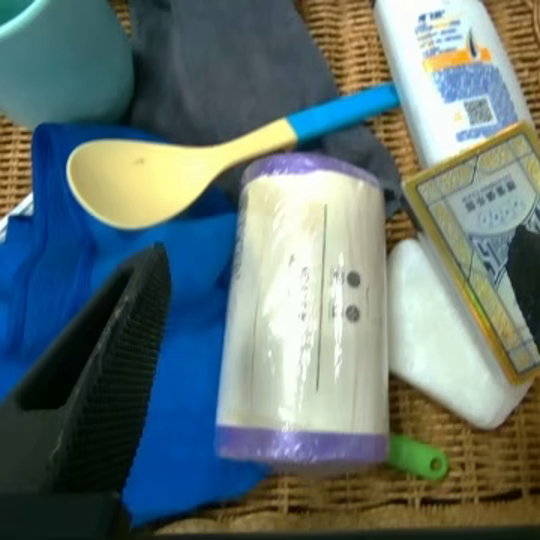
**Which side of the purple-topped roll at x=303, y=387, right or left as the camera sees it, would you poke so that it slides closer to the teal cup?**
Right.

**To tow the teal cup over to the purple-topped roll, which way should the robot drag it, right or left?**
Right.

